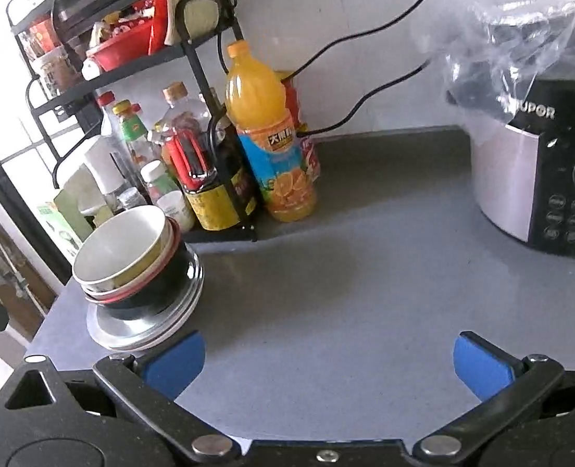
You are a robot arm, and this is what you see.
[request] the depth at pixel (454, 262), in m? Use a full sentence.
[reply] The camera's distance to pixel (454, 262) comes out to 0.448 m.
[request] Compute the depth of pixel (162, 300) in camera coordinates. [m] Use a full sentence.
[reply] Measured from the camera, pixel (162, 300) is 0.478 m away.
[request] In three-dimensional space, how far apart are pixel (454, 262) and pixel (168, 249), in m? Use a full sentence.
[reply] The distance from pixel (454, 262) to pixel (168, 249) is 0.357 m.
[request] In this photo, does pixel (445, 54) lie less than 0.2 m from the point the shot was taken from?
[reply] no
[request] What distance is pixel (362, 362) from the camera at, in m? Use a full sentence.
[reply] The depth of pixel (362, 362) is 0.390 m.
[request] depth check: pixel (364, 140) vs pixel (246, 137), which is farther
Use a full sentence.
[reply] Depth comparison of pixel (364, 140) and pixel (246, 137): the farther is pixel (364, 140).
[request] Quick check: how far is pixel (445, 54) from pixel (364, 140), in m? Use a full sentence.
[reply] As the crow flies, pixel (445, 54) to pixel (364, 140) is 0.304 m.
